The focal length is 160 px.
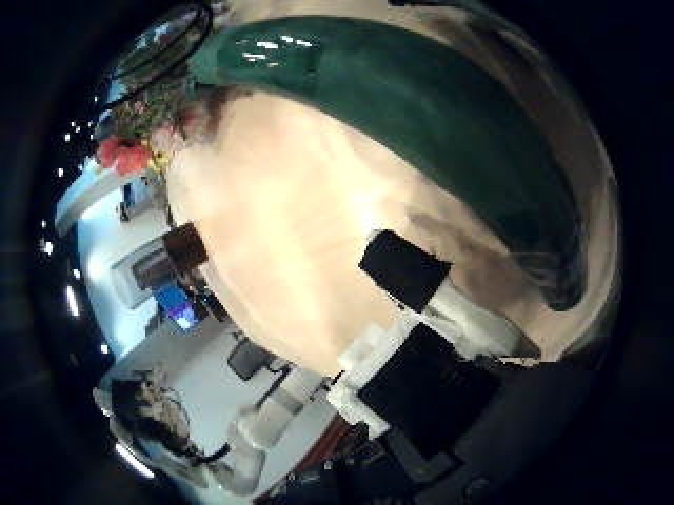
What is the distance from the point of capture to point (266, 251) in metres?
0.156

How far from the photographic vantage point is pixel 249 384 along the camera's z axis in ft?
4.676

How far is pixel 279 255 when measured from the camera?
14.6 centimetres

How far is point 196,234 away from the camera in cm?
31.1

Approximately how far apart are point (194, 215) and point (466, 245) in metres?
0.424

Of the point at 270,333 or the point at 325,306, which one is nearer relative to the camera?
the point at 325,306

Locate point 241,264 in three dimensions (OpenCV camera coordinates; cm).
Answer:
(-13.4, 2.3, 21.5)

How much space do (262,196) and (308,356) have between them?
281 mm

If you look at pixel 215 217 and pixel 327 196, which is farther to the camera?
pixel 215 217

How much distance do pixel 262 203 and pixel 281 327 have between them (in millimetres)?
216

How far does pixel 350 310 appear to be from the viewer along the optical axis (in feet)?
0.419

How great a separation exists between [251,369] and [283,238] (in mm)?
2313

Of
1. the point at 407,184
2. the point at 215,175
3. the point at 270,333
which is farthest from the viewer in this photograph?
the point at 270,333

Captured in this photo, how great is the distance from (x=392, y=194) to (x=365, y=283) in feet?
0.199

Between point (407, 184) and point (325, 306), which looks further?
point (325, 306)

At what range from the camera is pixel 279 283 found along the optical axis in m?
0.173

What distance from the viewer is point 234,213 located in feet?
0.527

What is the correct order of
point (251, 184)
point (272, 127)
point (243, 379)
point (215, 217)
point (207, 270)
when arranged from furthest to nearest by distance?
point (243, 379) → point (207, 270) → point (215, 217) → point (251, 184) → point (272, 127)

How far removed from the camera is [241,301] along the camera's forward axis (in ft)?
1.089

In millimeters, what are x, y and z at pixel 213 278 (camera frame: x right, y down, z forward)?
(-367, 94, 418)

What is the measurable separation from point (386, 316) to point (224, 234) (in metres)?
0.233

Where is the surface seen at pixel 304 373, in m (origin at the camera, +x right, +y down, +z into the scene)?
(-0.080, 0.360, 0.378)

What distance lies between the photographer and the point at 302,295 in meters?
0.157
